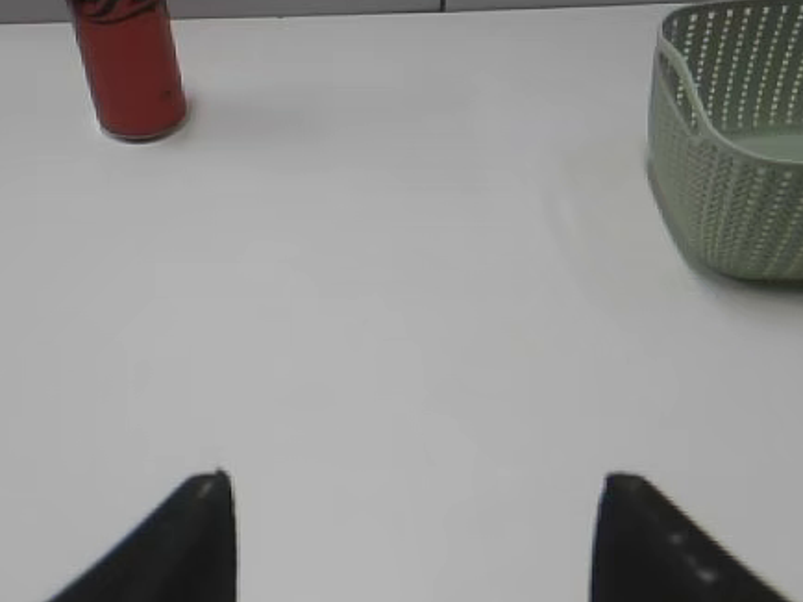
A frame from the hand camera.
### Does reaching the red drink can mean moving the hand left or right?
left

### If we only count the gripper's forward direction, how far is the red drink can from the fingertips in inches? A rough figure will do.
17

